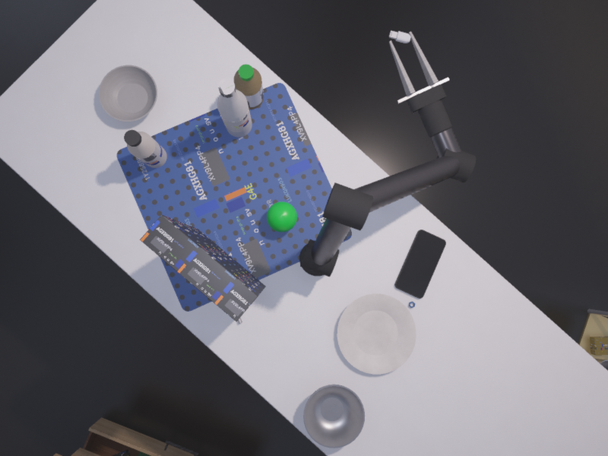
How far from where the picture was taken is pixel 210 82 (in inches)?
42.41

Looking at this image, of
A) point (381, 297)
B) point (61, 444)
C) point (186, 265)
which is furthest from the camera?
point (61, 444)

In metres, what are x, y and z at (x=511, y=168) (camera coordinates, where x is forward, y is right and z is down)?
(2.008, 0.884, -0.255)

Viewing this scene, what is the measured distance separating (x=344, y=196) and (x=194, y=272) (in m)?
0.262

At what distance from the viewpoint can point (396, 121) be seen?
200.3cm

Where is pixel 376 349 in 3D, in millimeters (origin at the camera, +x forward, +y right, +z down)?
(1043, 161, 270)

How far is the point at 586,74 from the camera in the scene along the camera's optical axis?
205.3 cm

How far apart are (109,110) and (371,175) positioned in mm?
600

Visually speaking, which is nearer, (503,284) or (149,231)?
(149,231)

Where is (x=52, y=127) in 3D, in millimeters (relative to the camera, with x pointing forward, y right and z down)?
(1055, -565, -226)

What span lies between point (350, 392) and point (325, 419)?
87mm

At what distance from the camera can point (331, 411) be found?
102.9cm

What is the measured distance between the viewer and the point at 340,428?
102.0 centimetres

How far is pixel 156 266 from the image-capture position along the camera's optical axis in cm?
104.1

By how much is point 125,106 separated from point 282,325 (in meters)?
0.607

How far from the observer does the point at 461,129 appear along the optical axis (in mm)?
2012

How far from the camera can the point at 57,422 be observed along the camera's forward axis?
185.6cm

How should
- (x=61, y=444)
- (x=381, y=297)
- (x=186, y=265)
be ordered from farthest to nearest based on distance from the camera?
(x=61, y=444)
(x=381, y=297)
(x=186, y=265)

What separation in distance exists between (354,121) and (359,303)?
1143 mm

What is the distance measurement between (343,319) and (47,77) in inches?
33.74

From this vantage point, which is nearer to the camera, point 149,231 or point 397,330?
point 149,231

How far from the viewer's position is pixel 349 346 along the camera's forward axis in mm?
1034

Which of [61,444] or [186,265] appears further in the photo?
[61,444]
